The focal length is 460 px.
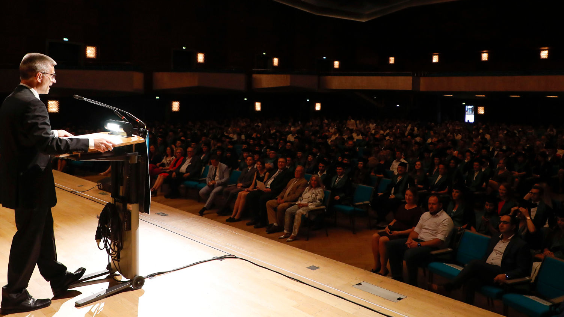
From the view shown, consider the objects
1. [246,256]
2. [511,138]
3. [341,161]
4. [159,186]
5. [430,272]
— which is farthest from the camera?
[511,138]

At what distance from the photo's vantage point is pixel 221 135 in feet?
45.8

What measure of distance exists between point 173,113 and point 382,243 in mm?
15487

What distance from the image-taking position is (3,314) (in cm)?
252

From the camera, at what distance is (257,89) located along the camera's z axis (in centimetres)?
2022

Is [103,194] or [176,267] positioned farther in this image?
[103,194]

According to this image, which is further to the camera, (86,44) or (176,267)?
(86,44)

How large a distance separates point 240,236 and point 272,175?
3.20 meters

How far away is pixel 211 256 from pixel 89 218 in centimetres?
161

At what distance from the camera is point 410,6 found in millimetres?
24420

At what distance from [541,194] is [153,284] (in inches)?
180

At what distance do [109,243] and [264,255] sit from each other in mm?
1186

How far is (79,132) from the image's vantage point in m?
14.6

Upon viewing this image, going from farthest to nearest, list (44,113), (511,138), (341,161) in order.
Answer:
(511,138) > (341,161) > (44,113)

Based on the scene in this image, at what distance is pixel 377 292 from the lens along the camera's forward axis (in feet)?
9.84

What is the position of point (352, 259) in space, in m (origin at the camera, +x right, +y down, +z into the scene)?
(0.83, 1.19, 5.46)

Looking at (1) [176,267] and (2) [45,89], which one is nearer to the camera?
(2) [45,89]

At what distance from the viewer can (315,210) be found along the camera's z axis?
6.21 m

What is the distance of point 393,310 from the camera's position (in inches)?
107

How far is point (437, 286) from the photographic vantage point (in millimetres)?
4356

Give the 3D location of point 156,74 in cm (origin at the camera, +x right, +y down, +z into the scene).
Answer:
(-474, -320, 1754)

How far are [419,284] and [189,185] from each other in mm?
4647

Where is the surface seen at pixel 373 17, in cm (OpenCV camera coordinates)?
(522, -806, 2599)
